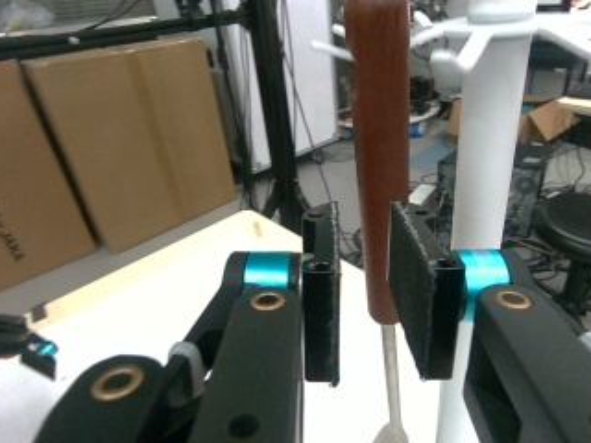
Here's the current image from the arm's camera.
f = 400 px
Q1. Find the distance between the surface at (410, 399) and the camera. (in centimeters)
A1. Approximately 45.9cm.

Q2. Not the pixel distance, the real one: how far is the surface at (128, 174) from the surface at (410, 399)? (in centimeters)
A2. Approximately 181.9cm.

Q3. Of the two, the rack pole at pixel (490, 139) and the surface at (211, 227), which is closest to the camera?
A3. The rack pole at pixel (490, 139).

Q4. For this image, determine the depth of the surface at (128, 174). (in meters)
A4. Approximately 1.964m.

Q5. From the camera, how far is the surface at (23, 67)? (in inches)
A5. Approximately 67.0in.

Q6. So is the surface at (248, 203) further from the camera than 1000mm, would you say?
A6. Yes.

